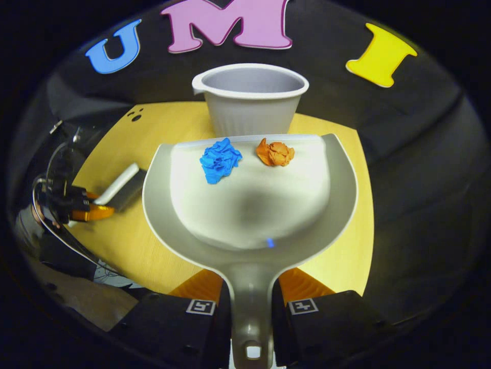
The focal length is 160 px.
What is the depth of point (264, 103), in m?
0.218
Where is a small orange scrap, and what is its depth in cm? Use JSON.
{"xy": [275, 154], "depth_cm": 17.7}
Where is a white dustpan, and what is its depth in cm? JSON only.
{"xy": [250, 224], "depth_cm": 16.6}
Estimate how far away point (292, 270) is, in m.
0.111
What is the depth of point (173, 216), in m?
0.164
